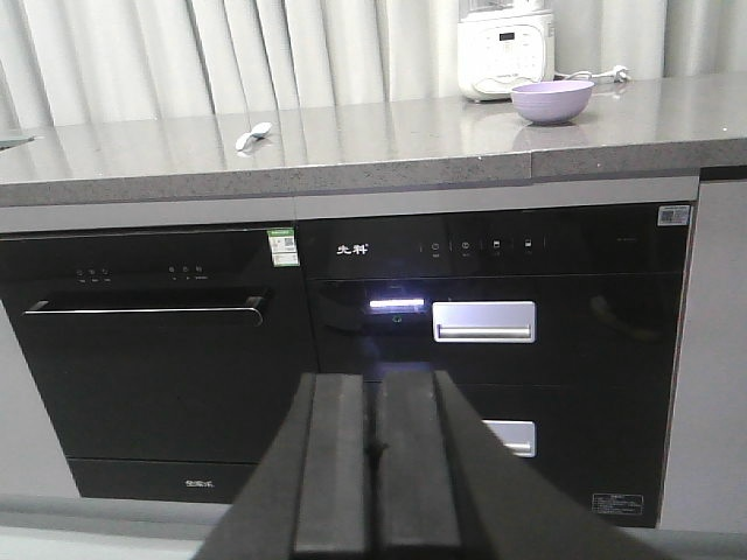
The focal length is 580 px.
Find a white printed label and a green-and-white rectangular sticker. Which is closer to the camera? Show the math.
White printed label: pixel (616, 505), depth ~ 105.5 cm
Green-and-white rectangular sticker: pixel (283, 247), depth ~ 94.8 cm
Compare the depths: 94.8 < 105.5
Closer to the camera: green-and-white rectangular sticker
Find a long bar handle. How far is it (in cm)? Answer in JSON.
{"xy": [152, 310], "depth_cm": 100.1}
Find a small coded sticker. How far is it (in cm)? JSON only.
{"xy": [675, 214], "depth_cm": 83.1}
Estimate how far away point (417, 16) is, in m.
1.367
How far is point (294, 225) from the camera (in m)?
0.933
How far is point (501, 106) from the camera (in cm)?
118.5
